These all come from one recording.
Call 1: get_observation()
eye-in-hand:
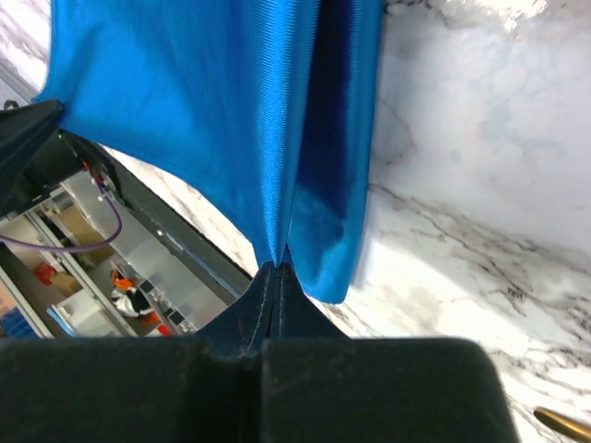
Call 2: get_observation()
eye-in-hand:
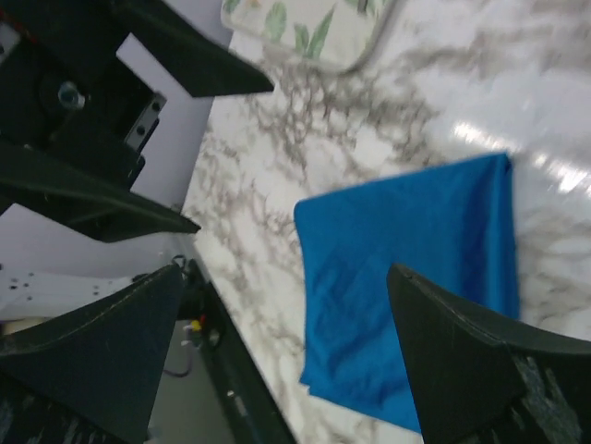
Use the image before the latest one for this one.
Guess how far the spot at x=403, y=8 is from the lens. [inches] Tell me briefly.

4.3 inches or so.

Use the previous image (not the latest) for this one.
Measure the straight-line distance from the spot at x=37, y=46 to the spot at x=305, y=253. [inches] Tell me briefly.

Around 15.0 inches, point to point.

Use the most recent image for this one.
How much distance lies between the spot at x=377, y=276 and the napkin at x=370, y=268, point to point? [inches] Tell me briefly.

About 0.5 inches, straight-line.

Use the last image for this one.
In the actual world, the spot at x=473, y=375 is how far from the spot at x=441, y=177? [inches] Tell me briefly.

Approximately 10.5 inches.

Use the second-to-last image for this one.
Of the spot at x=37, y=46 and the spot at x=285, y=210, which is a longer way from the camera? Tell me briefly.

Probably the spot at x=37, y=46.

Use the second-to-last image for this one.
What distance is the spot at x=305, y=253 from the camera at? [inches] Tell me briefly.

Somewhere near 8.6 inches.

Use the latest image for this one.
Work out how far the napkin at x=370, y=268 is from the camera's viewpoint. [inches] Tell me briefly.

Depth: 15.1 inches.

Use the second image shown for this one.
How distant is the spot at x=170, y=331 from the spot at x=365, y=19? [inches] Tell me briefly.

About 16.1 inches.

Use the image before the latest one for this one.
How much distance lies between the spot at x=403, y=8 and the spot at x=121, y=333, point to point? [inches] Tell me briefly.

approx 90.9 inches

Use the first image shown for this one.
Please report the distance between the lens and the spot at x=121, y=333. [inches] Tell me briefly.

Roughly 81.8 inches.

